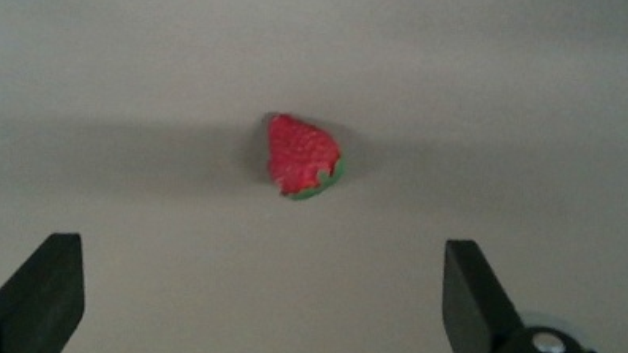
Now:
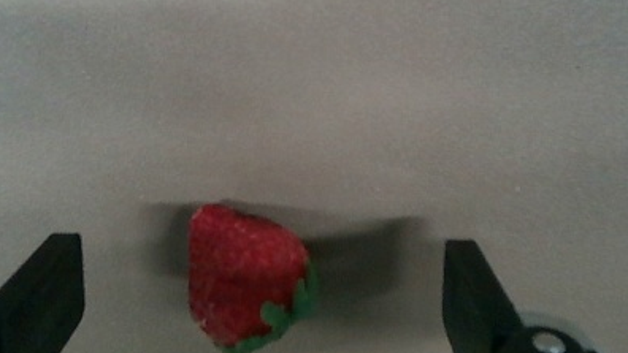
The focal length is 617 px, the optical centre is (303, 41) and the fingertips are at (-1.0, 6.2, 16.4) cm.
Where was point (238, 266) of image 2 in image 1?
[299, 150]
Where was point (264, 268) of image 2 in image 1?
[316, 153]
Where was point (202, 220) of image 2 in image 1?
[273, 123]
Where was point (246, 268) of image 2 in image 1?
[304, 151]
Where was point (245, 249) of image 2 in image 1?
[304, 140]
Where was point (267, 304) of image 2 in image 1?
[316, 173]
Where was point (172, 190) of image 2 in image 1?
[245, 102]
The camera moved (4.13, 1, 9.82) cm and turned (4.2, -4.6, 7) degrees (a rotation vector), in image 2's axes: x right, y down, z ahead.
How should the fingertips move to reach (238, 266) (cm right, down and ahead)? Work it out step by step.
In image 1: (299, 150)
Lens distortion: small
With the camera's turn undone = (299, 150) rotated by (-4.2, 4.6, -7) degrees = (365, 194)
Disparity in x = 365 - 238 = 127 px
Pixels from centre = 365 - 303 = 62 px
Depth = (focal length * move right - pixels from centre * move ahead) / disparity = (617 * 4.13 - 62 * 9.82) / 127 = (2548.21 - 608.84) / 127 = 1939.37 / 127 = 15.3 cm
Right of the camera = (x - centre x) * depth / focal length = (238 - 303) * 15.3 / 617 = -1.6 cm
Down from the camera = (y - centre y) * depth / focal length = (266 - 41) * 15.3 / 617 = 5.6 cm
Offset = (right, down, depth) - fingertips = (-1.6, 5.6, 15.3) - (-1.0, 6.2, 16.4) = (-0.6, -0.6, -1.1) cm
Between the fingers? yes
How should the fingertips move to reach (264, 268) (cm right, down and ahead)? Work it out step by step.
In image 1: (316, 153)
Lens distortion: small
With the camera's turn undone = (316, 153) rotated by (-4.2, 4.6, -7) degrees = (383, 196)
Disparity in x = 383 - 264 = 119 px
Pixels from centre = 383 - 303 = 80 px
Depth = (focal length * move right - pixels from centre * move ahead) / disparity = (617 * 4.13 - 80 * 9.82) / 119 = (2548.21 - 785.6) / 119 = 1762.61 / 119 = 14.8 cm
Right of the camera = (x - centre x) * depth / focal length = (264 - 303) * 14.8 / 617 = -0.9 cm
Down from the camera = (y - centre y) * depth / focal length = (268 - 41) * 14.8 / 617 = 5.4 cm
Offset = (right, down, depth) - fingertips = (-0.9, 5.4, 14.8) - (-1.0, 6.2, 16.4) = (0.1, -0.8, -1.6) cm
Between the fingers? yes
